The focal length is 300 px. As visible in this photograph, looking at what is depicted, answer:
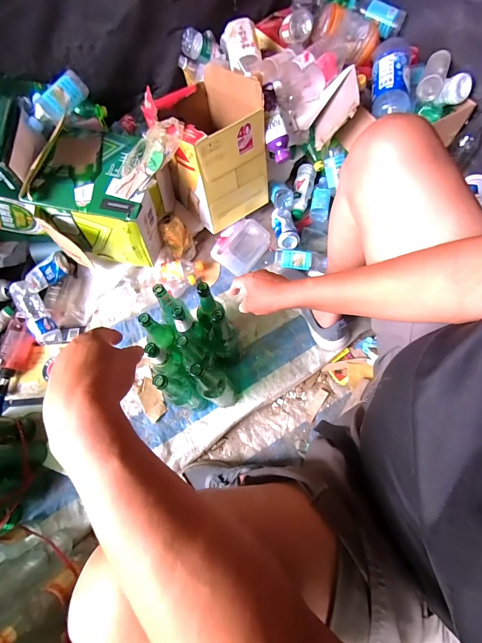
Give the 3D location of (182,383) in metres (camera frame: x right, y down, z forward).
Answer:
(-0.125, 0.133, 0.638)

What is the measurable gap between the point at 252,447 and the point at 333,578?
1.576 ft

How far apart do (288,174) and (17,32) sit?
2.579 feet

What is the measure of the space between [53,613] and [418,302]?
83.5cm

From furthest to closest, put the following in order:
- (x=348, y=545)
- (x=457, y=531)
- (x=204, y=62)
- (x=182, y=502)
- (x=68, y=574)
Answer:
(x=204, y=62), (x=68, y=574), (x=348, y=545), (x=182, y=502), (x=457, y=531)

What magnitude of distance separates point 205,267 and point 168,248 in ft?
0.42

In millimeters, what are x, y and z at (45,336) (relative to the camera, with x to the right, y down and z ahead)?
(-543, 41, 830)

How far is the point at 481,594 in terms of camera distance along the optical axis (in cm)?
16.2

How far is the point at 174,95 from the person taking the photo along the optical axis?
0.85m

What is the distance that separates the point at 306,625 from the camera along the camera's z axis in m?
0.22

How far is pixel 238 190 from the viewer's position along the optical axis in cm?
84.9

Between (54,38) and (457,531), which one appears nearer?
(457,531)

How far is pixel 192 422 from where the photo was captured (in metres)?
0.77

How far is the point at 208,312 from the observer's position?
2.283ft

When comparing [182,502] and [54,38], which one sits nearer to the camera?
[182,502]

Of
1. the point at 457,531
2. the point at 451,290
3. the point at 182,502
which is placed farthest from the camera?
the point at 451,290

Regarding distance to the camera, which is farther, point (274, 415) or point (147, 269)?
point (147, 269)

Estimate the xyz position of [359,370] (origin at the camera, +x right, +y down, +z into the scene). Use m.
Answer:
(0.317, 0.131, 0.800)

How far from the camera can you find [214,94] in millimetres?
847

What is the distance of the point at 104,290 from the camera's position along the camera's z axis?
0.92m

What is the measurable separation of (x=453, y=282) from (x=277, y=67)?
0.80 meters

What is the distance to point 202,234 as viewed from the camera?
97.7cm

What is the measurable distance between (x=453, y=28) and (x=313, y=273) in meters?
0.68
